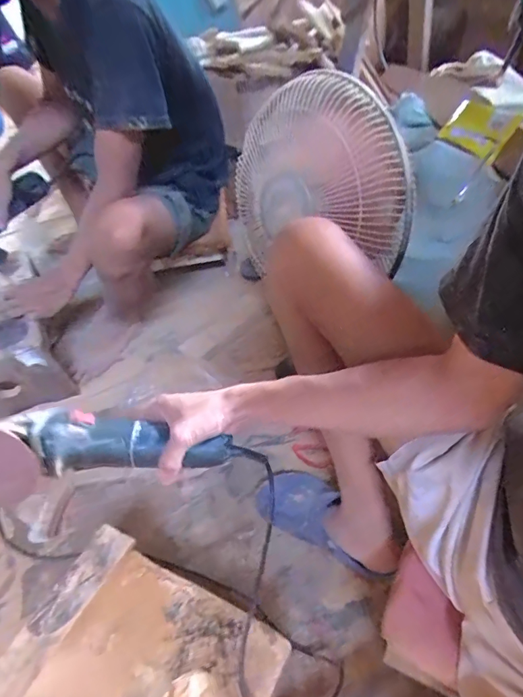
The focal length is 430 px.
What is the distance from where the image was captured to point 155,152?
0.891 meters

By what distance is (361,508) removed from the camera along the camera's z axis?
0.634 meters

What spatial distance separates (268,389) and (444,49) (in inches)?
62.73

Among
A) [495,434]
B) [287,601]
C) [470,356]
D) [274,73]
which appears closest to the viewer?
[470,356]

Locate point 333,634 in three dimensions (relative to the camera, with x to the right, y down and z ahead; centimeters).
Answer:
(11.7, 46.5, 65.5)

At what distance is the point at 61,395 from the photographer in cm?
103.5

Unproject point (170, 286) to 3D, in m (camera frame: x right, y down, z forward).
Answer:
(-0.243, -0.162, 1.215)

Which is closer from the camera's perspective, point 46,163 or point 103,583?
point 103,583

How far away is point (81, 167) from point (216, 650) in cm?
113.3

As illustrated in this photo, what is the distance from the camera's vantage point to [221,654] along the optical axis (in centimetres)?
52.4

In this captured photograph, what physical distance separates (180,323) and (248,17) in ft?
4.625

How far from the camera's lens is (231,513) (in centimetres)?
83.0

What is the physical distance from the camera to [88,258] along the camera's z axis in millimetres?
947

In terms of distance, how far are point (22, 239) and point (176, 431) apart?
4.497ft

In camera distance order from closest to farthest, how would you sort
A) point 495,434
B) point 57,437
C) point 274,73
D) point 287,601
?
point 495,434 < point 57,437 < point 287,601 < point 274,73

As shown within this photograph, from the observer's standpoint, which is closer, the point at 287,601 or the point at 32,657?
the point at 32,657

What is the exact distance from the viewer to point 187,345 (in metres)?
1.075

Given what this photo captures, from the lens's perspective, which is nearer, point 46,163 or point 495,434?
point 495,434

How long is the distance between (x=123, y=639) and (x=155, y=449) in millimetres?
267

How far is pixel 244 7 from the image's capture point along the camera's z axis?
182.2cm

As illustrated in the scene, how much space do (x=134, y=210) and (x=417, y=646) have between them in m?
0.810

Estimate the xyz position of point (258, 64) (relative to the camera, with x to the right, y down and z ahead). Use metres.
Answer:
(-0.002, -0.663, 1.078)

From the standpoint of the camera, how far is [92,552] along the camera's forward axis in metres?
0.628
